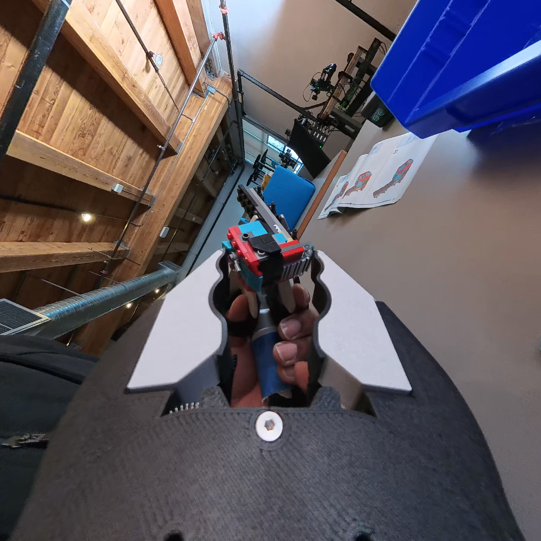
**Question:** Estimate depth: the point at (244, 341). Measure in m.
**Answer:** 0.209 m.

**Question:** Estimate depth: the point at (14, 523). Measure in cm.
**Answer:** 15.7 cm.

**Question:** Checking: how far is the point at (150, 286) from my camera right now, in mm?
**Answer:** 4917 mm.

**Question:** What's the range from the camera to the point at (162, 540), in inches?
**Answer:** 1.4 in.

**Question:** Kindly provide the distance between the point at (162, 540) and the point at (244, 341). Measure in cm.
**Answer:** 17.4 cm.

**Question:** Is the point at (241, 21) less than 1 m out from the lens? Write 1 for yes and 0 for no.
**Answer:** 0

